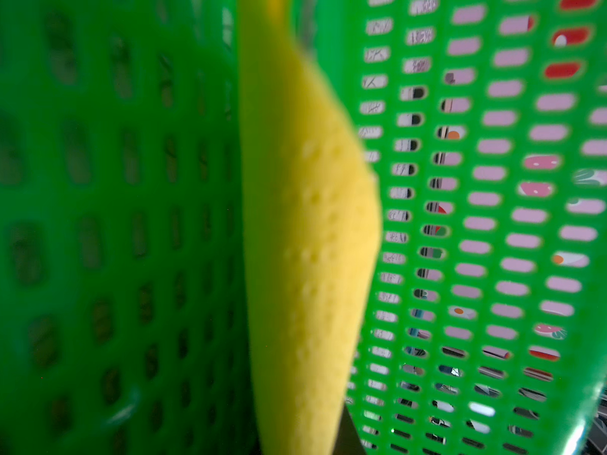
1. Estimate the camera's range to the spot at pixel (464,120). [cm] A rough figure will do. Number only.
7
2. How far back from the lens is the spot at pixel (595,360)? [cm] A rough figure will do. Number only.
7
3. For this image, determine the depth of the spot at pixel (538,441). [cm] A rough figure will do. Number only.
8
